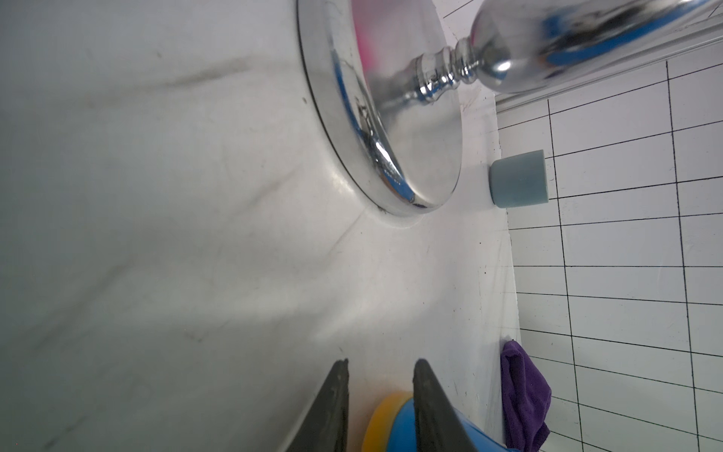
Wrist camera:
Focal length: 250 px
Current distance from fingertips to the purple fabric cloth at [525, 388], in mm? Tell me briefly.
I estimate 373 mm.
